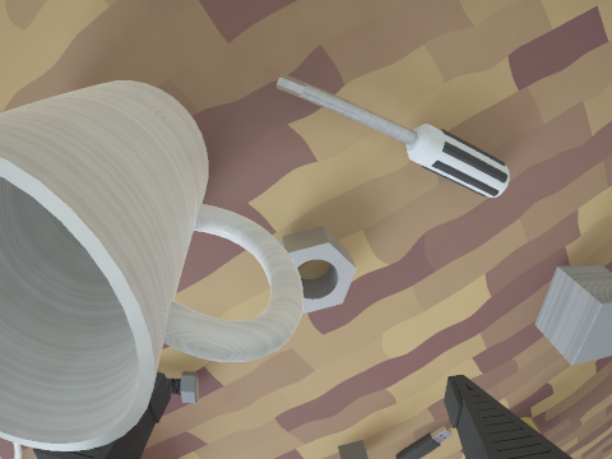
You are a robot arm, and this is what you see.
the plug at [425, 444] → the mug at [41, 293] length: 25.8 cm
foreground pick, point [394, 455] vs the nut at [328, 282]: the nut at [328, 282]
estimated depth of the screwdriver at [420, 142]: 15.7 cm
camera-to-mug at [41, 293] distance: 12.0 cm
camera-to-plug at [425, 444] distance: 25.6 cm
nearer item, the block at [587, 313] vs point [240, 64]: point [240, 64]
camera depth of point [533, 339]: 23.8 cm
